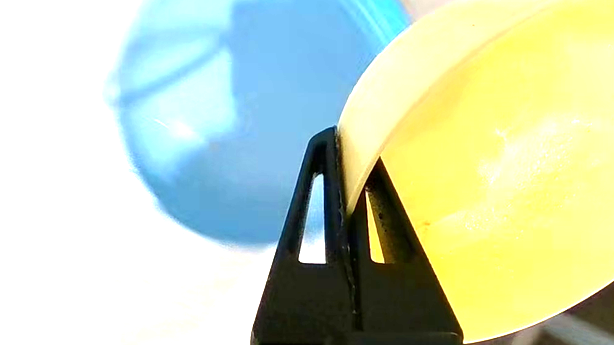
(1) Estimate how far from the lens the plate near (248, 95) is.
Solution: 0.285 m, roughly.
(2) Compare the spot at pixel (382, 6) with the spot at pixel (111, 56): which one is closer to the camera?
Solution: The spot at pixel (111, 56) is in front.
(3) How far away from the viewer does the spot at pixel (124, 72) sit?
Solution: 0.252 m or so.
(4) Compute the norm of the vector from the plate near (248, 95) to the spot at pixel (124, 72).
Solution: approx 0.083 m
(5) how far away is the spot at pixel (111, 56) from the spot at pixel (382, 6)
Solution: Somewhere around 0.200 m.
